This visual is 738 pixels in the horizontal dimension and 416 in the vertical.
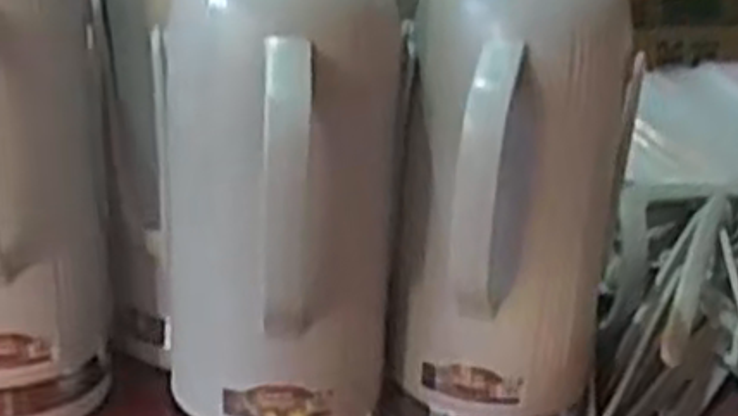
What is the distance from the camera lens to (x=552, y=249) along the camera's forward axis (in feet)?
2.38

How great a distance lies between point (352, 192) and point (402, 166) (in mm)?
53

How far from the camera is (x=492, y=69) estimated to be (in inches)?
26.14

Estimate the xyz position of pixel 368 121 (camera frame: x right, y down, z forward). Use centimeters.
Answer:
(0.0, -4.8, 68.3)

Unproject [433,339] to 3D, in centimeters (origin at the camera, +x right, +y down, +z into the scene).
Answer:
(4.1, 8.2, 75.7)

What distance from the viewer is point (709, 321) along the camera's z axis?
892 mm

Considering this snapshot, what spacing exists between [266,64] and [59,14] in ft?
0.52

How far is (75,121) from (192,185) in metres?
0.12

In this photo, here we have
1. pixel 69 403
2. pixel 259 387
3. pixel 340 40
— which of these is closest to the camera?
pixel 340 40

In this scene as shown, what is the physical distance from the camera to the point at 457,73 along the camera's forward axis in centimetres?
68.4

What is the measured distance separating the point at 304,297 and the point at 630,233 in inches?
12.28

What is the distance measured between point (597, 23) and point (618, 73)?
0.110 ft

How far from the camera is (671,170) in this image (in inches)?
45.50

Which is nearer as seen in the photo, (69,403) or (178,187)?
(178,187)

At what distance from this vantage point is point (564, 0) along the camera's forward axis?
0.68 metres

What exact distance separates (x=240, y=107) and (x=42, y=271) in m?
0.18

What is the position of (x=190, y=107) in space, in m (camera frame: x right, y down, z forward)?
(-0.097, -0.054, 0.681)

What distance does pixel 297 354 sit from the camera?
2.360 ft

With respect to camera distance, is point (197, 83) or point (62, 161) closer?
point (197, 83)

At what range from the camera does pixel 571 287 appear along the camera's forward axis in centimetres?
75.0

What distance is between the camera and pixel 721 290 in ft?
2.93

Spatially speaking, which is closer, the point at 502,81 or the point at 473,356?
the point at 502,81

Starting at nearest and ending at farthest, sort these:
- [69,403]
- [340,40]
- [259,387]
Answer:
1. [340,40]
2. [259,387]
3. [69,403]
